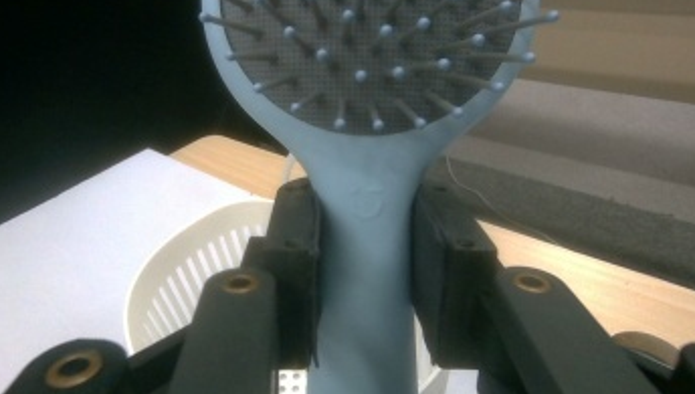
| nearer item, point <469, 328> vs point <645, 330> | point <469, 328> |
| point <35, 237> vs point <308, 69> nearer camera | point <308, 69> |
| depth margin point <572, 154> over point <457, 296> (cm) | 160.6 |
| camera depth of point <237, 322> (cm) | 6.2 |
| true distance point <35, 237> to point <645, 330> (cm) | 53.9 |
